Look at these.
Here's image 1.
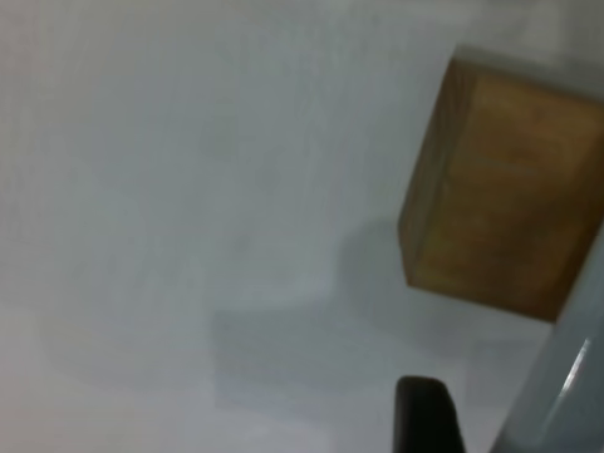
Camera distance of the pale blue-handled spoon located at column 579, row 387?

From the viewpoint of this photo, the pale blue-handled spoon located at column 579, row 387 is 0.105m away.

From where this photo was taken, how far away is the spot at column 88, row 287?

The camera sees the spot at column 88, row 287 at a depth of 0.155m.

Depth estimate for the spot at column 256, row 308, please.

Relative to the camera, the spot at column 256, row 308 sits at a depth of 0.154m.

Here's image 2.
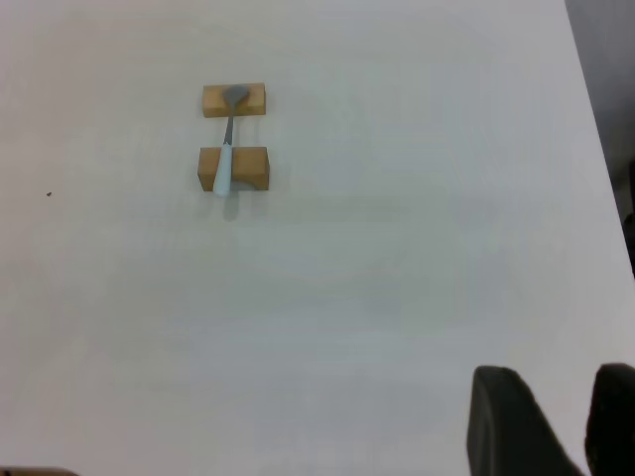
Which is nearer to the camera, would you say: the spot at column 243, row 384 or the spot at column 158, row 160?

Between the spot at column 243, row 384 and the spot at column 158, row 160, the one closer to the camera is the spot at column 243, row 384.

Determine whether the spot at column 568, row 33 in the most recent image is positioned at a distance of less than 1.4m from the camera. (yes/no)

yes

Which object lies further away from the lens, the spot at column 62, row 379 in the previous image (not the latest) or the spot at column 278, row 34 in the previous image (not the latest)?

Of the spot at column 62, row 379 in the previous image (not the latest) and the spot at column 278, row 34 in the previous image (not the latest), the one farther from the camera is the spot at column 62, row 379 in the previous image (not the latest).

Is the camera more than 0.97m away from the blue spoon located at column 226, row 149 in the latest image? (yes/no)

no

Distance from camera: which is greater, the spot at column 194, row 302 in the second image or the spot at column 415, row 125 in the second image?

Between the spot at column 194, row 302 in the second image and the spot at column 415, row 125 in the second image, the one lying at greater depth is the spot at column 415, row 125 in the second image.

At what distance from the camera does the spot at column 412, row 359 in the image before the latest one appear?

The depth at the spot at column 412, row 359 in the image before the latest one is 0.155m.

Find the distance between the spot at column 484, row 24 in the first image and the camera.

The depth at the spot at column 484, row 24 in the first image is 0.136m.

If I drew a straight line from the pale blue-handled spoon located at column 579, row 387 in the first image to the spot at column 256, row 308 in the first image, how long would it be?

The straight-line distance between the pale blue-handled spoon located at column 579, row 387 in the first image and the spot at column 256, row 308 in the first image is 0.068m.

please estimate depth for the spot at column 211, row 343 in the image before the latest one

Measured from the camera, the spot at column 211, row 343 in the image before the latest one is 0.157m away.

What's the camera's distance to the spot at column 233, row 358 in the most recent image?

The camera sees the spot at column 233, row 358 in the most recent image at a depth of 0.482m.

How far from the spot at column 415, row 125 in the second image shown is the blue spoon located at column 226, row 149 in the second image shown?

The distance of the blue spoon located at column 226, row 149 in the second image shown from the spot at column 415, row 125 in the second image shown is about 0.190m.

